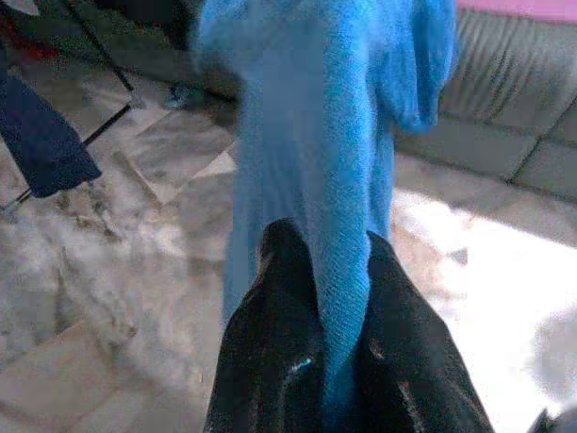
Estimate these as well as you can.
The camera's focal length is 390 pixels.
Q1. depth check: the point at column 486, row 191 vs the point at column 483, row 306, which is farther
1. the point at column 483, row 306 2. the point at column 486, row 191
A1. 2. the point at column 486, row 191

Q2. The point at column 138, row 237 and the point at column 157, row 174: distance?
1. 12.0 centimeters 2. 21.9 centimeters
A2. 2. 21.9 centimeters

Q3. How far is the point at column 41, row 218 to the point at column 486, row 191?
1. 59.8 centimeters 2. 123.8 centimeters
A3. 2. 123.8 centimeters

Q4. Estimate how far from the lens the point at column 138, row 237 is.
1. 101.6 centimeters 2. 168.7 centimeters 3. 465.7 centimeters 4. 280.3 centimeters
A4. 1. 101.6 centimeters

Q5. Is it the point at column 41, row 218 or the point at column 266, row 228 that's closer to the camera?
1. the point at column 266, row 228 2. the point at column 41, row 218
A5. 1. the point at column 266, row 228

